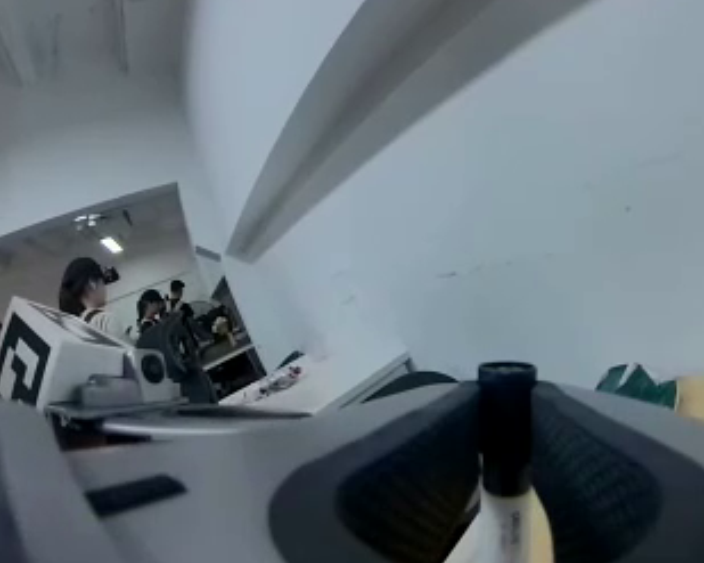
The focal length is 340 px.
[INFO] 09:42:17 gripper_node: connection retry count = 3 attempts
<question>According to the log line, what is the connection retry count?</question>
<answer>3 attempts</answer>
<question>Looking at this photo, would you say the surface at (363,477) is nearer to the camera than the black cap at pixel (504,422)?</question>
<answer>Yep.</answer>
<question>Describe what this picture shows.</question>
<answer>A gripper with dark textured pads holds a white marker with a black cap, with a pale wall behind it and people visible in a room at the left.</answer>
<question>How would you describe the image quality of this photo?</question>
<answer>It is rather soft and blurry, with muted, cool tones.</answer>
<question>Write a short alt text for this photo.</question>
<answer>A gripper holding a capped marker upright, with people in the background.</answer>
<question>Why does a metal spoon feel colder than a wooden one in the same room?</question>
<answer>Metal conducts heat away from your hand faster than wood does.</answer>
